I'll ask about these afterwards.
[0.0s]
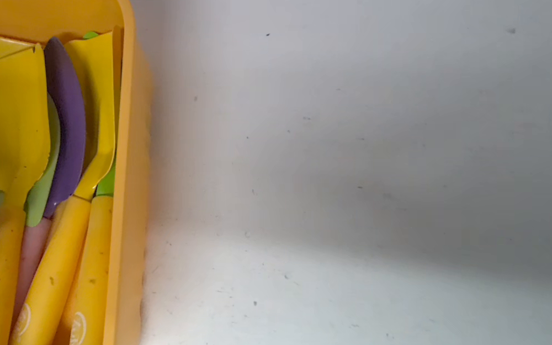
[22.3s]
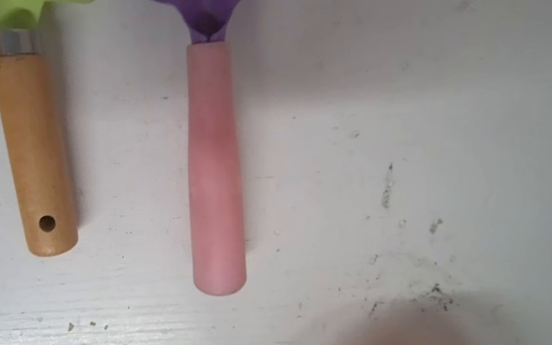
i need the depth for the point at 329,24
The camera is 7.3 in from the point at 329,24.

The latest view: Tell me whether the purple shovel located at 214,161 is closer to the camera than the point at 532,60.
Yes

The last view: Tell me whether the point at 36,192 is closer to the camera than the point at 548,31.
Yes

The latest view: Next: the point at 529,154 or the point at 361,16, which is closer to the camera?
The point at 361,16 is the nearer one.

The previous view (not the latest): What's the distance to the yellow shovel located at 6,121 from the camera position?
About 8.1 in from the camera.

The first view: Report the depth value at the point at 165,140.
Around 9.5 in.

